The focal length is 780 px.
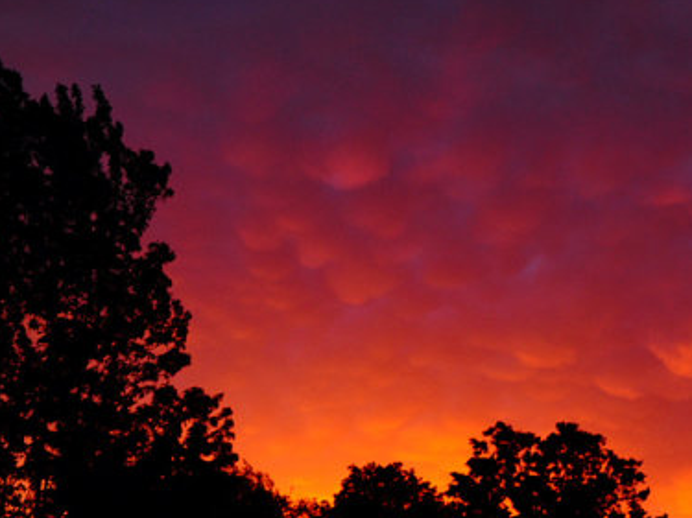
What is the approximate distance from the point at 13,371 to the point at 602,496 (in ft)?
96.4

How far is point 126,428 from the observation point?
64.1ft

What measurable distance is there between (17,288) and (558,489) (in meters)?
28.9

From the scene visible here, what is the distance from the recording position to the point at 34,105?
2128 centimetres

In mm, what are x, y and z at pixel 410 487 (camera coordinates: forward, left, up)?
(65876, -5471, -19501)

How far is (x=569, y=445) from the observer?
4144cm

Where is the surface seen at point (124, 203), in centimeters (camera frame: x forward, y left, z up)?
(2185, 555, 138)

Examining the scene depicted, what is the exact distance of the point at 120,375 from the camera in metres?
19.9

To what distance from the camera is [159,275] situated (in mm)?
21047

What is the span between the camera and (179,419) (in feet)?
64.8

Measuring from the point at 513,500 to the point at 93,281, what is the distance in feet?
91.1

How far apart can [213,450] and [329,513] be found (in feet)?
105

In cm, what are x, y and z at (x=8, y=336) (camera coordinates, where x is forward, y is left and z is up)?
(1947, 749, -181)

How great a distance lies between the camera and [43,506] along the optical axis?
19.0m

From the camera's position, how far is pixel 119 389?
779 inches

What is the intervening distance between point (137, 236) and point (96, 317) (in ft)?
8.60

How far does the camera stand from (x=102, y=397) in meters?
19.6

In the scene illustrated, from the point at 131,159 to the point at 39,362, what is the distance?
585 centimetres
